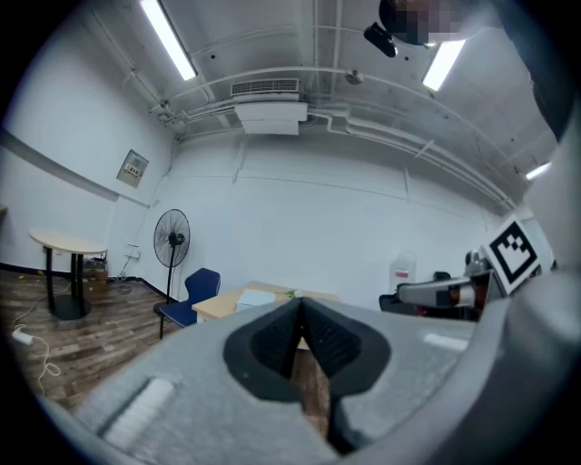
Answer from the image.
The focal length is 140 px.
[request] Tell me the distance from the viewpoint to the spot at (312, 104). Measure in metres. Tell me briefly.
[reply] Close to 1.37 metres.
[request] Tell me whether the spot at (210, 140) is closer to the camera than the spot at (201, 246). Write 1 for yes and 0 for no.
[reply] 0
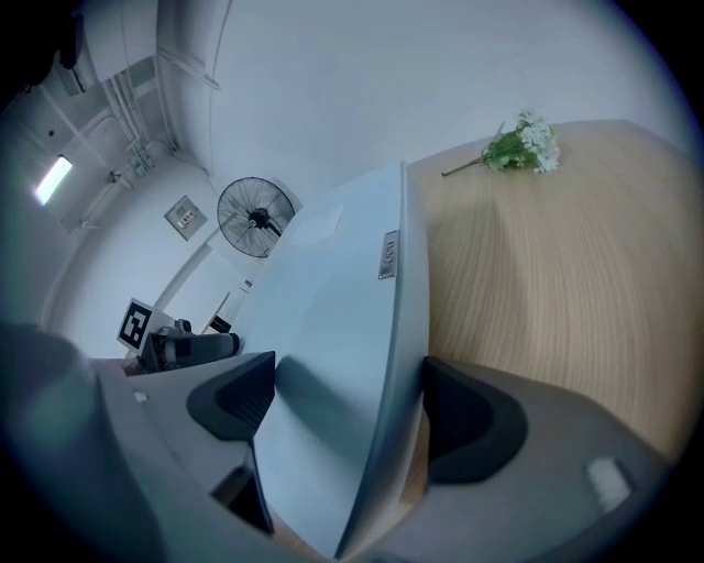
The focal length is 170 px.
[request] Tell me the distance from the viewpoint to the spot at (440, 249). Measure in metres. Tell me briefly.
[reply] Close to 0.21 metres.
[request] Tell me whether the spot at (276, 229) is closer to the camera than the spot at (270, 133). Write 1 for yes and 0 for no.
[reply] 0
